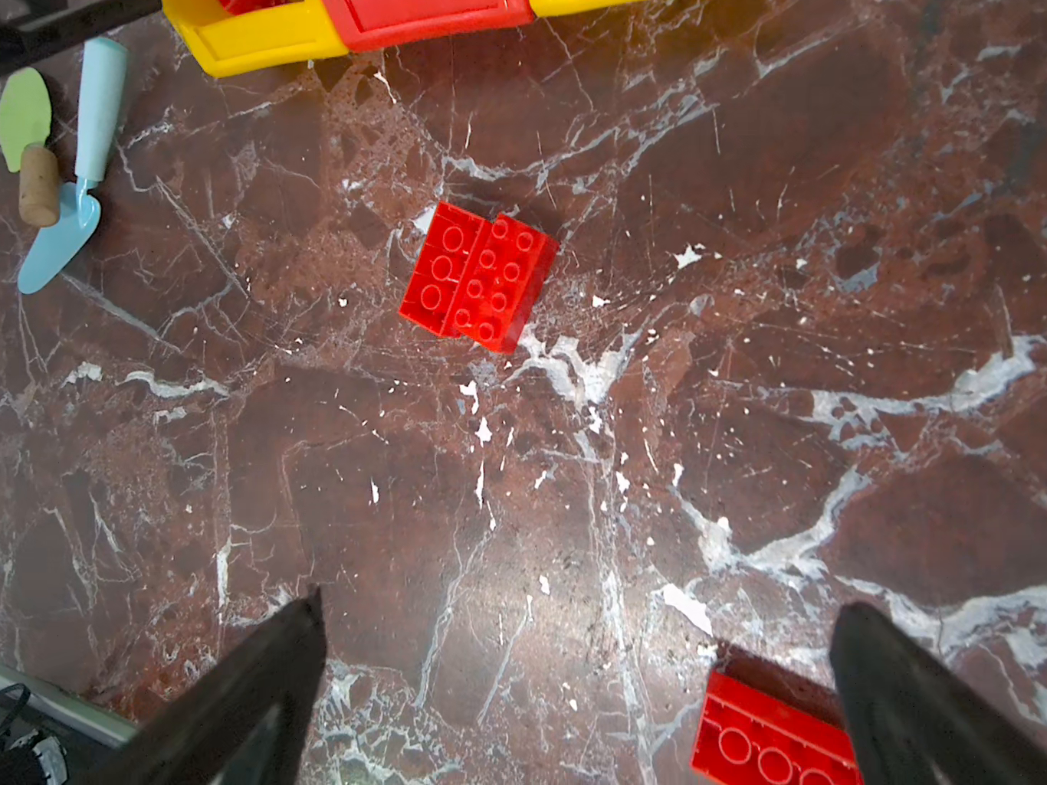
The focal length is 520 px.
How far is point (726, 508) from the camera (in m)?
0.244
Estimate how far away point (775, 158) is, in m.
0.247
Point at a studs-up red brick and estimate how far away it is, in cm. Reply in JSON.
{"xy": [484, 266], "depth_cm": 27.0}
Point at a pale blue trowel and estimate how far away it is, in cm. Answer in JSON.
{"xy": [60, 240], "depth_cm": 41.7}
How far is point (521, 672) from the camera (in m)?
0.274
